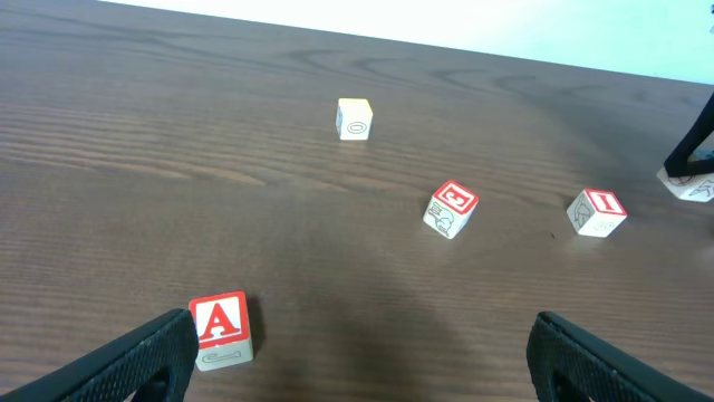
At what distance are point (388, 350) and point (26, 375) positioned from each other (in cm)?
19.9

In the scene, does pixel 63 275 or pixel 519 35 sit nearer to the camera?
pixel 63 275

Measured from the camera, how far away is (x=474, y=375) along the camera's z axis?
0.740ft

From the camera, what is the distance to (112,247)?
0.249m

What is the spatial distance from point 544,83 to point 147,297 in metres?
0.579

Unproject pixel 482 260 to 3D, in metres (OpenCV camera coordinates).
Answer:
(0.098, 0.047, 0.291)

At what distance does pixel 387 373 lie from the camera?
219mm

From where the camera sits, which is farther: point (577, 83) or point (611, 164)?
point (577, 83)

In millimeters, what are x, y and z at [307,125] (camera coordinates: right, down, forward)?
(-55, -80, 380)

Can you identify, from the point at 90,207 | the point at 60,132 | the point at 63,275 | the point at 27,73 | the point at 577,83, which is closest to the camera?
the point at 63,275

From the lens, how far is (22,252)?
237mm

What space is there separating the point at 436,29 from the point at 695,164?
0.416m

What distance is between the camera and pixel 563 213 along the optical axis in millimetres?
345

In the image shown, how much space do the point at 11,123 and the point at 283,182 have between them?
24.8 cm

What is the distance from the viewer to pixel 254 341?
220mm

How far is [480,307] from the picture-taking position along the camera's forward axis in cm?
26.0

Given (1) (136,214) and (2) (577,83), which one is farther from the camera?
(2) (577,83)

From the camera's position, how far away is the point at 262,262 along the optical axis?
0.849 feet

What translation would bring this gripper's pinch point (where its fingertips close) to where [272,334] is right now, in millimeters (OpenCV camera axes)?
(-53, 49, 130)

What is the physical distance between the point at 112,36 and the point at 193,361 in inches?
20.08

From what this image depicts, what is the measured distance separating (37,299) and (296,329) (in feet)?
0.517

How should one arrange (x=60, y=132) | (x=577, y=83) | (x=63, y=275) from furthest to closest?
(x=577, y=83)
(x=60, y=132)
(x=63, y=275)

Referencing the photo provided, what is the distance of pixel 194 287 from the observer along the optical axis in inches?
9.38

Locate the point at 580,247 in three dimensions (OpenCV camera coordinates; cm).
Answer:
(19.5, 4.0, 31.8)

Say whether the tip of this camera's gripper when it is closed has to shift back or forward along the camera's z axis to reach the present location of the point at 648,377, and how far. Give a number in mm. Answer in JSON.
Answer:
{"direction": "back", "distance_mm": 34}

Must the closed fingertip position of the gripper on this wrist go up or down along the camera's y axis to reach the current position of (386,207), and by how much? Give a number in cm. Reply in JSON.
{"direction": "up", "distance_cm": 2.9}

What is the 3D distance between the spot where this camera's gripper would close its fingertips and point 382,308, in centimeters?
15.9
